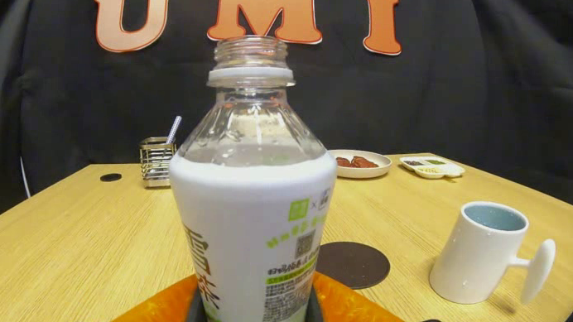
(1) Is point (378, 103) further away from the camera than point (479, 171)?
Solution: yes
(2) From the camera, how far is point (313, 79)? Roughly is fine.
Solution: 797 millimeters
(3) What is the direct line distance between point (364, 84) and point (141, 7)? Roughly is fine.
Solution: 785 millimeters
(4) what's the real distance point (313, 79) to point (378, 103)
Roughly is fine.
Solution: 247 millimeters
